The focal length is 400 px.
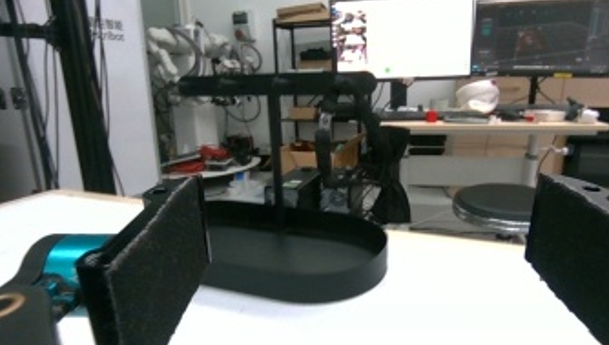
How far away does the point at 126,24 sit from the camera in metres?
2.389

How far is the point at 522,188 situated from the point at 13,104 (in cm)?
233.2

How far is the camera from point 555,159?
2311 mm

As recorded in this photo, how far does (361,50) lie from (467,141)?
0.995m

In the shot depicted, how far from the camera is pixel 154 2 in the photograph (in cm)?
349.4

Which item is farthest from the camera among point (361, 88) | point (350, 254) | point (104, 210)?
point (104, 210)

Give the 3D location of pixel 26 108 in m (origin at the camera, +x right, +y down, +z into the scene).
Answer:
(-1.366, -0.313, 2.018)

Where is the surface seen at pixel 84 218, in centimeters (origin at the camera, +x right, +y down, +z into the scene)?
(-31.8, 6.7, 58.7)

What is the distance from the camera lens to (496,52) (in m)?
1.697

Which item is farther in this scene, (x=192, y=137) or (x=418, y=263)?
(x=192, y=137)

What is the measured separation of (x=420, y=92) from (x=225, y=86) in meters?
2.813

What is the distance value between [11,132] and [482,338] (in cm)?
245.5

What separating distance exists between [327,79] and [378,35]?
1.461 m

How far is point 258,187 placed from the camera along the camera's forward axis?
122.03 inches

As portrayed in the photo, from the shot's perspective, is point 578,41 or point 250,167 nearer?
point 578,41

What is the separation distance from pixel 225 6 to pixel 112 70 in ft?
5.220

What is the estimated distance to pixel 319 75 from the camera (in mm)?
409

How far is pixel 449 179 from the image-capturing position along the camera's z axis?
1.924m

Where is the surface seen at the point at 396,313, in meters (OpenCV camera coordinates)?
(0.078, 0.118, 0.326)

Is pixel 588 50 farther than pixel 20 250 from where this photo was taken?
Yes

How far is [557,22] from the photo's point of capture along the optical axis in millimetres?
1562

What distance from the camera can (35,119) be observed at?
4.255ft

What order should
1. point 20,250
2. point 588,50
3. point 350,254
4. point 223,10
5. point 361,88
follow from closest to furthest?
point 361,88 < point 350,254 < point 20,250 < point 588,50 < point 223,10
